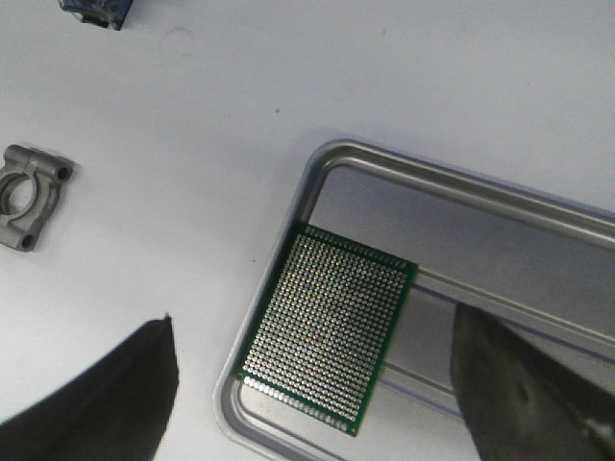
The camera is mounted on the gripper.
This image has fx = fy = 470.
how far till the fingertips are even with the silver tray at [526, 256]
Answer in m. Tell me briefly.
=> Close to 0.096 meters.
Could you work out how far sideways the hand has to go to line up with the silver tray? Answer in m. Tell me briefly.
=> Probably 0.095 meters right.
